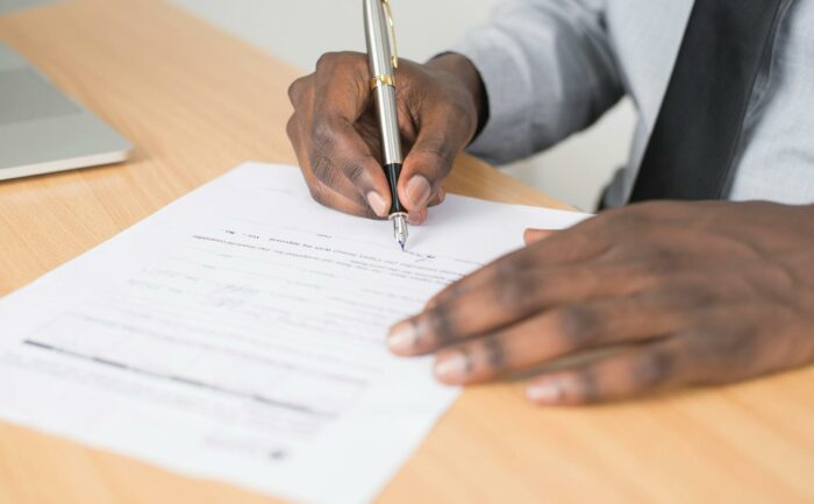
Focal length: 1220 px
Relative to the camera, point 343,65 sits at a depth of 0.69 m.
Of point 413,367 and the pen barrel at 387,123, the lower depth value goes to point 413,367.
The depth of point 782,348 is 0.52 m.
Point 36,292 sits 0.58 m from the camera.
